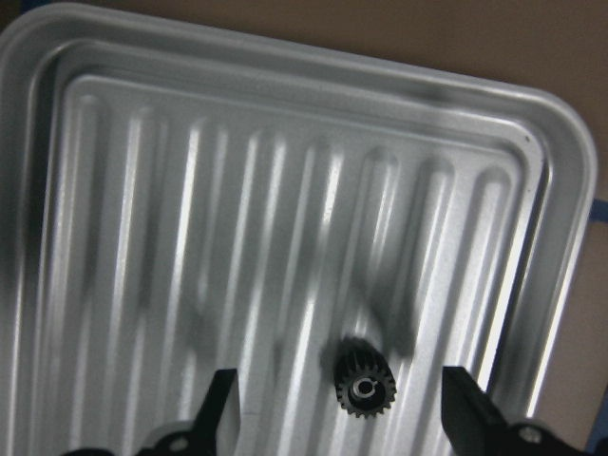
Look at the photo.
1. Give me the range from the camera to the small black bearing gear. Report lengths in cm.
15.6 centimeters.
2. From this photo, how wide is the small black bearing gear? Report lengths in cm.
2.1 centimeters.
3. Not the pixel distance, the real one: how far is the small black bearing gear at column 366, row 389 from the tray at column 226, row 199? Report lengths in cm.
8.3 centimeters.
